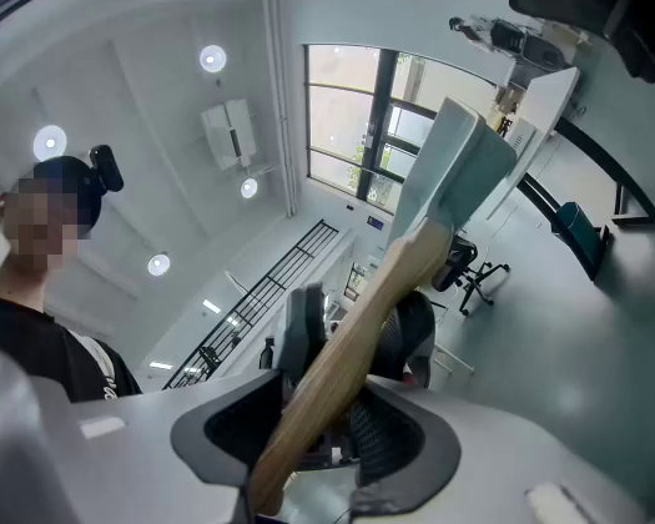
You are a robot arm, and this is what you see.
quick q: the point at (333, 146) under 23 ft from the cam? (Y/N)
Y

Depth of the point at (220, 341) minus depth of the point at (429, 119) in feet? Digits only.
5.3

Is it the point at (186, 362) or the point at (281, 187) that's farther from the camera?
point at (281, 187)

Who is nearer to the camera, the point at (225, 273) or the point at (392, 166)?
point at (392, 166)

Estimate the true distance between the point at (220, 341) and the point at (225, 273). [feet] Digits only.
7.0

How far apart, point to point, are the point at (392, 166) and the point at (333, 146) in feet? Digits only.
5.3

